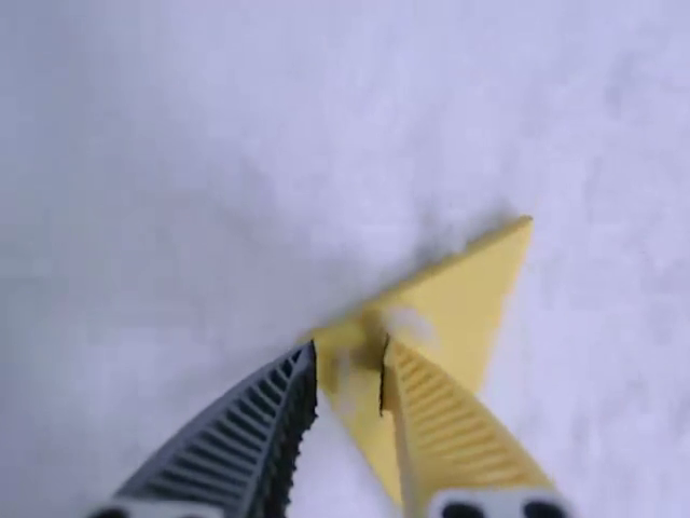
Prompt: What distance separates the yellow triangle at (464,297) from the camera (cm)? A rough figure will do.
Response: It's 12 cm away.

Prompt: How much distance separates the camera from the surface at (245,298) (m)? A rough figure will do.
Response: I'd say 0.13 m.

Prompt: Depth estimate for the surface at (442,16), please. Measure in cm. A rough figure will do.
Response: 11 cm.

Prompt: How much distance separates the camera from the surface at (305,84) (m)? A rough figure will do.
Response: 0.12 m from the camera.

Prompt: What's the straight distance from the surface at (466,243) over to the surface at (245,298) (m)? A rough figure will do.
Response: Approximately 0.06 m.

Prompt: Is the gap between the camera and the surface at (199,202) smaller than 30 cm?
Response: Yes

